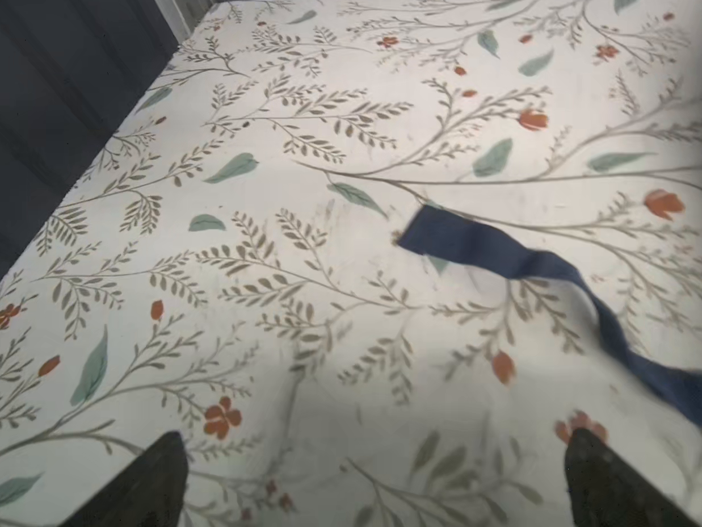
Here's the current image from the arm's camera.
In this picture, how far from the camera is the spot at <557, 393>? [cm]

13.2 centimetres

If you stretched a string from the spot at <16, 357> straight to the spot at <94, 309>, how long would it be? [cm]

3.7 centimetres

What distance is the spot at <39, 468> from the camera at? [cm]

16.0 centimetres

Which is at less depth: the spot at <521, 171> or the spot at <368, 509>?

The spot at <368, 509>

